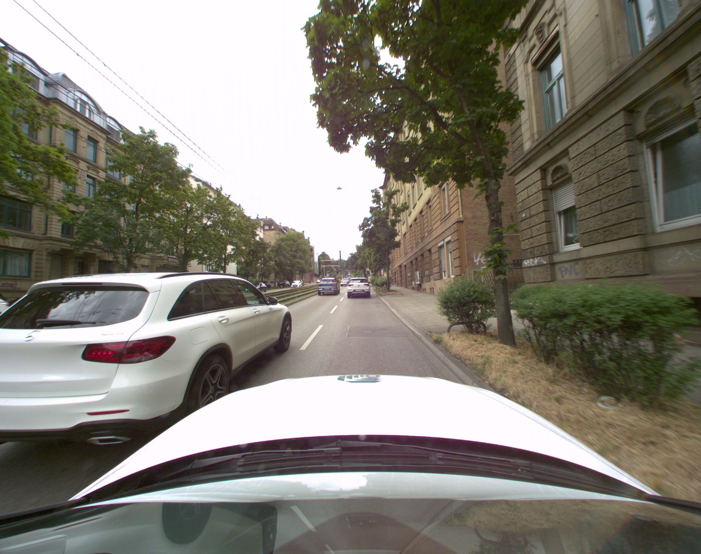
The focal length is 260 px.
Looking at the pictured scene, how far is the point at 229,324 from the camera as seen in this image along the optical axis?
3.31 meters

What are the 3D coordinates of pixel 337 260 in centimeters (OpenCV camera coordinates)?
(-500, -419, 7368)

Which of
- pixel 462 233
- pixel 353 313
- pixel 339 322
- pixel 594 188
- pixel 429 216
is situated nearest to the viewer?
pixel 594 188

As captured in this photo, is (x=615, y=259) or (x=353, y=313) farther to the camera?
(x=353, y=313)

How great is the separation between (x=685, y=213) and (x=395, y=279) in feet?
109

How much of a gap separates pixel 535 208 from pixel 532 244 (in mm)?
1016

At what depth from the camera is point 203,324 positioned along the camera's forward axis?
9.18 ft

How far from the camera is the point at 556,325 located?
2.66 metres

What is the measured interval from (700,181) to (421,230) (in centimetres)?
1758

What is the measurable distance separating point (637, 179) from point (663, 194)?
0.49m

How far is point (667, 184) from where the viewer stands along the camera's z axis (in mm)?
4863

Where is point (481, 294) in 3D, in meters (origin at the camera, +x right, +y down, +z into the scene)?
(2.29, 0.34, 4.76)

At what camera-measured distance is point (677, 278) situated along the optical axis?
426 cm

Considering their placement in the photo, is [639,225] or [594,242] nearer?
[639,225]

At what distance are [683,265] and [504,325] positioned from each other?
313 centimetres

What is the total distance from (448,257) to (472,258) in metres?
2.27

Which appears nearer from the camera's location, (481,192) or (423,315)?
(481,192)

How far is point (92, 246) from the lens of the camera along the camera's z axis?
19354 mm

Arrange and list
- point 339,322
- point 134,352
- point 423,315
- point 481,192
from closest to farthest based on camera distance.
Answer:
point 134,352, point 481,192, point 339,322, point 423,315

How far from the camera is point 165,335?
230 centimetres

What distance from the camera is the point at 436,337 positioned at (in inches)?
219

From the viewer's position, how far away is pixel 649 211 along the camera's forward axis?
492 centimetres

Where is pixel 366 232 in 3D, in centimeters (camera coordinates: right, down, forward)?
(83, -330, 2024)
